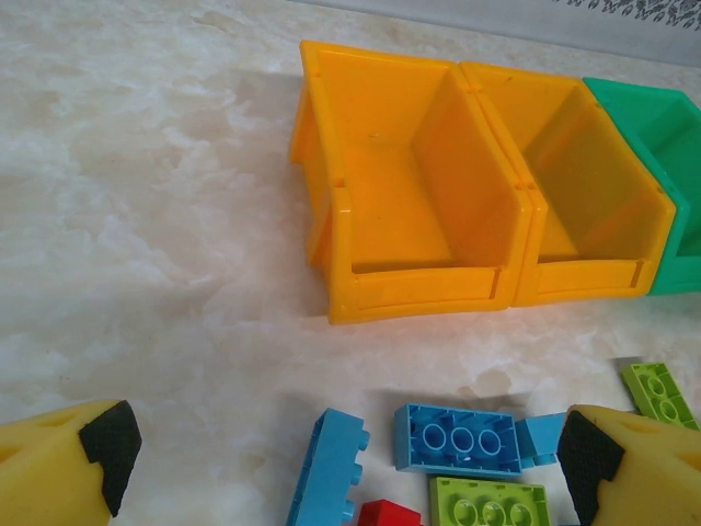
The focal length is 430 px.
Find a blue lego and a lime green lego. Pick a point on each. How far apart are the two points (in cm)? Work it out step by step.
Blue lego: at (439, 441), depth ≈ 22.5 cm
Lime green lego: at (461, 501), depth ≈ 21.9 cm
Difference in the image plane ≈ 3.0 cm
Depth difference = 22.5 − 21.9 = 0.6 cm
Straight-line distance = √(difference in the image plane² + depth difference²) = √(3.0² + 0.6²) = 3.1 cm
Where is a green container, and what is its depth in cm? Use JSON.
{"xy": [658, 119], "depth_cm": 40.6}
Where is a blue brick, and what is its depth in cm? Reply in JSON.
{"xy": [537, 433], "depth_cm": 22.8}
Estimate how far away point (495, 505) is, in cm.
22.3
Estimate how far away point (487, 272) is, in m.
0.263
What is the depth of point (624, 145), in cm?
32.2
